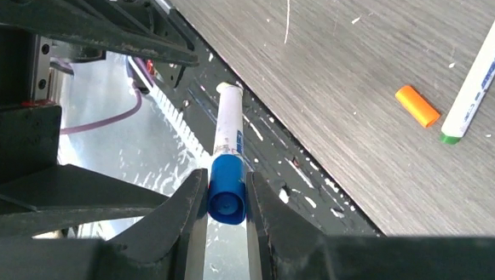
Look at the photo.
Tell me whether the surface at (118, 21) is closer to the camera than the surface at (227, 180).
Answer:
No
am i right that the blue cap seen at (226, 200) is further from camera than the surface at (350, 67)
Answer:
No
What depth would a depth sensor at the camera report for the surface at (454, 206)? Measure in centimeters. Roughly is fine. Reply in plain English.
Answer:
Its depth is about 25 centimeters.
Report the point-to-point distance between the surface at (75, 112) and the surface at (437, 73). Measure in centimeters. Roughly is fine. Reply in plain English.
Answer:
They're about 73 centimeters apart.
